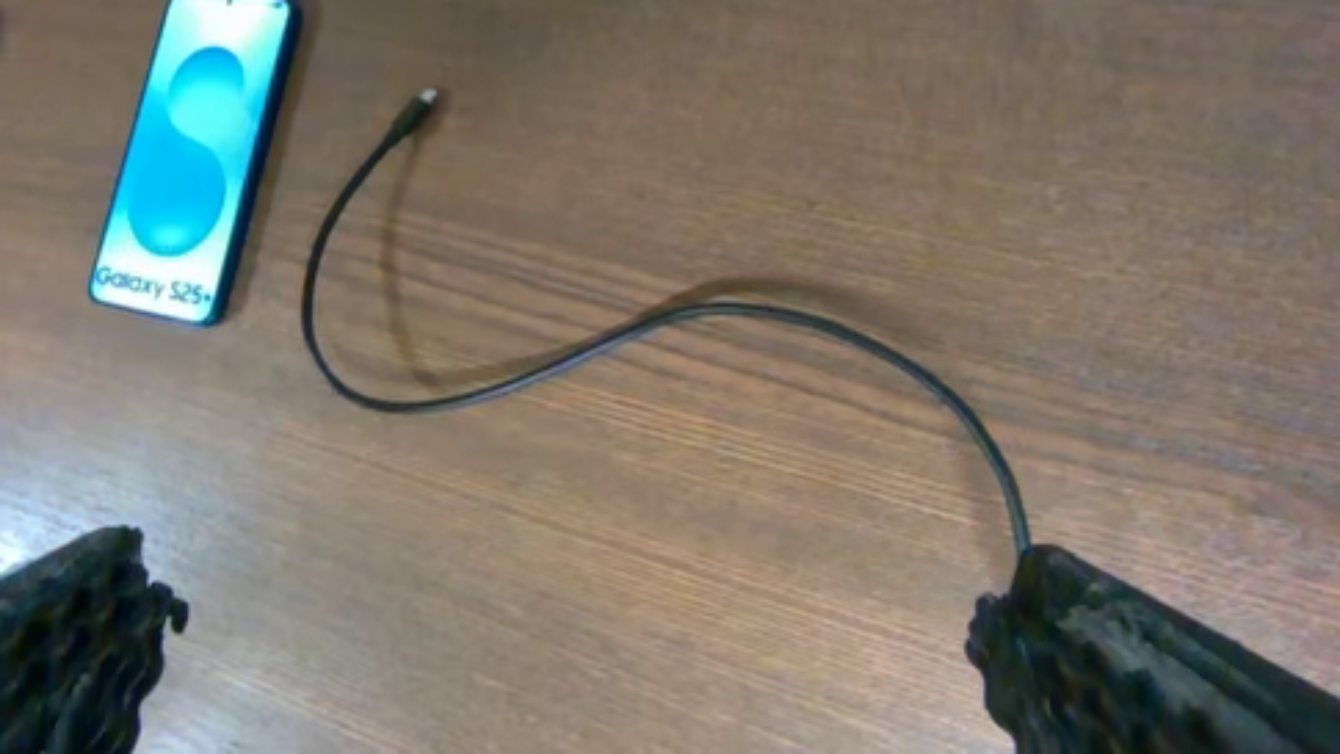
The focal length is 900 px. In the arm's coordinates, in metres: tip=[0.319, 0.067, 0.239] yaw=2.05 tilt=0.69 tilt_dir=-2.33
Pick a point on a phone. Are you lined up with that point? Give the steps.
Phone: pixel (219, 64)
Spot straight below the gripper: (763, 494)
Error right in the picture ≈ -0.248 m
Error up in the picture ≈ 0.194 m
Picture right, in the arm's axes = (cos(yaw), sin(yaw)) = (cos(2.05), sin(2.05)) = (-0.461, 0.887)
Picture up, in the arm's axes = (-sin(yaw), cos(yaw)) = (-0.887, -0.461)
Move = error right · picture right + error up · picture up = -0.248 · (-0.461, 0.887) + 0.194 · (-0.887, -0.461) = (-0.058, -0.309) m
New position = tip + move = (0.319, 0.067) + (-0.058, -0.309) = (0.261, -0.242) m
Distance to move = √((-0.058)² + (-0.309)²) = 0.314 m
Lined up (within 0.02 m)? 0.314 ≥ 0.02, so no
